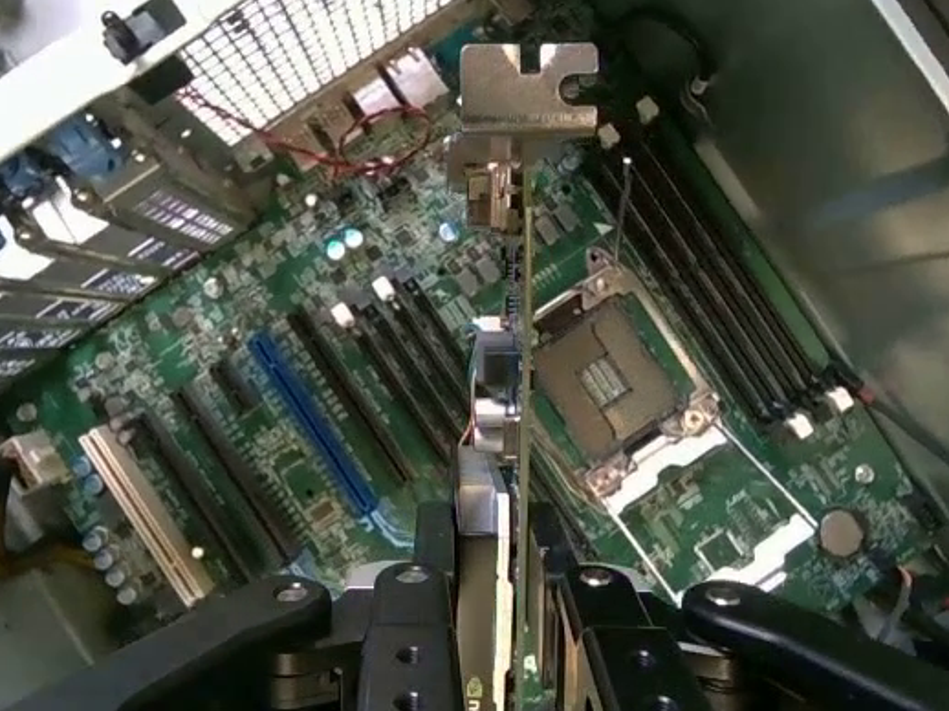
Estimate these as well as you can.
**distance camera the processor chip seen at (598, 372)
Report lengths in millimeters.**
315 mm.

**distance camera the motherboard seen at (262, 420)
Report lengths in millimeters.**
319 mm.

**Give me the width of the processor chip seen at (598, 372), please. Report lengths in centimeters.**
4.6 cm.

